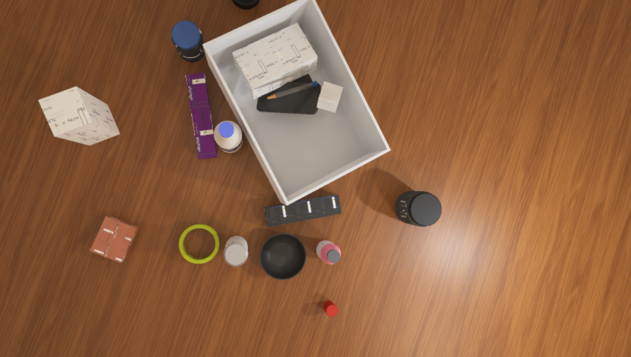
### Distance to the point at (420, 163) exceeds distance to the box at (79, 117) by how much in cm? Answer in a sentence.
The range offset of the point at (420, 163) beyond the box at (79, 117) is 32.1 centimeters.

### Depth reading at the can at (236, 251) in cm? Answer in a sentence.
The distance between the lens and the can at (236, 251) is 99.3 centimeters.

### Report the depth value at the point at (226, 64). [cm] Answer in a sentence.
The estimated depth of the point at (226, 64) from the camera is 112.4 centimeters.

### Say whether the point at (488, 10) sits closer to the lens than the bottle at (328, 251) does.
no

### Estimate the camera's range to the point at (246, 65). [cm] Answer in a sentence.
In this image, the depth of the point at (246, 65) is roughly 102.0 centimeters.

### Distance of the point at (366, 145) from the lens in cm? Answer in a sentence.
From where the picture was taken, the point at (366, 145) is about 114.5 centimeters away.

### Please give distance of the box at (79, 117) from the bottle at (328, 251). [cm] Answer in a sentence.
The segment joining the box at (79, 117) and the bottle at (328, 251) has a length of 58.5 centimeters.

